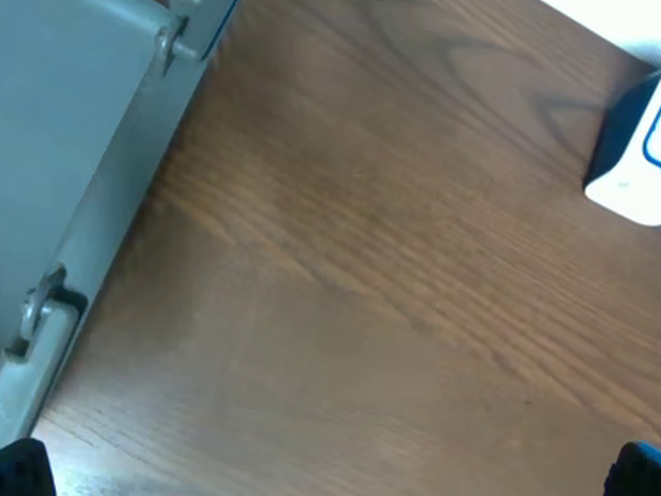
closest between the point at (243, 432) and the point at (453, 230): point at (243, 432)
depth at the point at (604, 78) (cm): 60.2
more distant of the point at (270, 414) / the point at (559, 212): point at (559, 212)
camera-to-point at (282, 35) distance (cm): 52.6
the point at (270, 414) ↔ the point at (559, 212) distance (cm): 33.0
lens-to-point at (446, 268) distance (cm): 52.5
